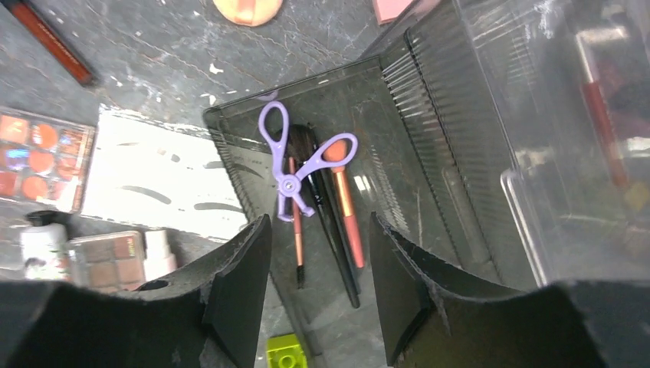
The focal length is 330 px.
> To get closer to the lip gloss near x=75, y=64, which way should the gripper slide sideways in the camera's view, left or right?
left
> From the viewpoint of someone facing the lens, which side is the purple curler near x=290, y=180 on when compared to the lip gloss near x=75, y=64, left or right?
left
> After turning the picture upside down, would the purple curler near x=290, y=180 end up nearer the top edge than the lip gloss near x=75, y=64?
yes
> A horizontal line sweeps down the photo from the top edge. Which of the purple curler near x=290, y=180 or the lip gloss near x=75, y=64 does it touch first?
the lip gloss
